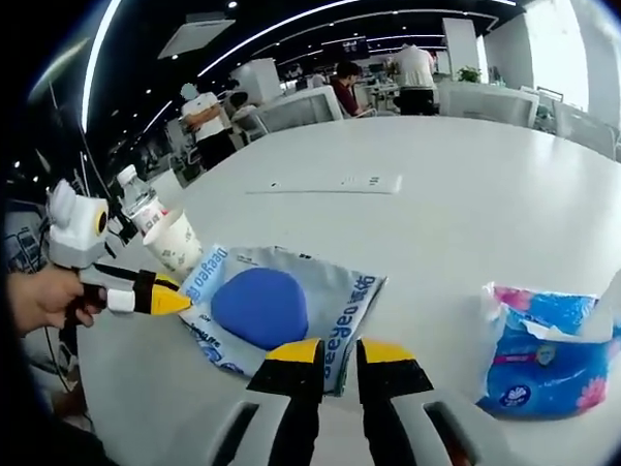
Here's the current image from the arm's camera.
(1) I need the depth offset of the point at column 432, row 176 relative to the point at column 493, row 304, please. Round it.
Solution: ~18 cm.
(2) I need the depth offset of the point at column 488, row 115 relative to the point at column 328, row 412, please. Round it.
Solution: ~42 cm.
(3) I need the depth offset of the point at column 494, row 147 relative to the point at column 247, row 250, please. Round it.
Solution: ~8 cm.
(4) does the point at column 504, row 211 exceed 47 cm in distance from the camera
Answer yes or no.
Solution: No.
(5) distance the point at column 494, row 147 and the point at column 488, row 115
Round it.
Solution: ~38 cm.
